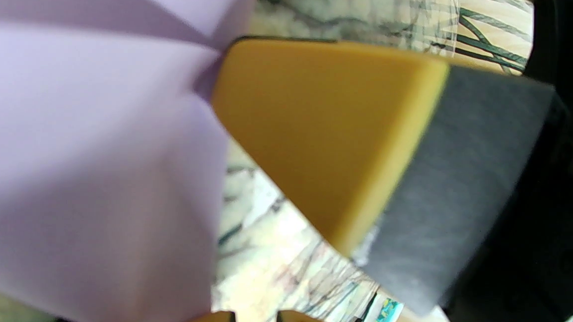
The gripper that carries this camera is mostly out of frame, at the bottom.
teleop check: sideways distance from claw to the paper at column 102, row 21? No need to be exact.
0.02 m left
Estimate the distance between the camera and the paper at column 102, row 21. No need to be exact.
0.04 m
